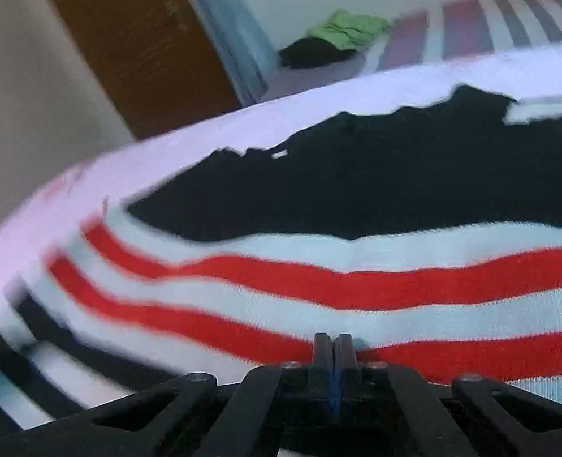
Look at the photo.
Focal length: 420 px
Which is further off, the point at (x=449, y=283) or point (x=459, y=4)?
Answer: point (x=459, y=4)
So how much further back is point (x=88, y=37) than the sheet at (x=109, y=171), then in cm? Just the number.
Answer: 163.3
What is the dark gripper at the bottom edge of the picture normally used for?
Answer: Grasping and picking things up
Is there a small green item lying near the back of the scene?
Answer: Yes, a crumpled green item lies near the back, next to something black.
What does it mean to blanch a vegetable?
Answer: Boil it briefly, then cool it quickly
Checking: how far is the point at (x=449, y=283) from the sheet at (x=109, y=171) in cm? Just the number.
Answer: 49.7
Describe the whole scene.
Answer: A large piece of fabric with black, white and red stripes is spread out in front of a dark gripper. Behind it is a pale surface with small green and black items and another striped cloth. A brown panel stands against a light wall at the upper left.
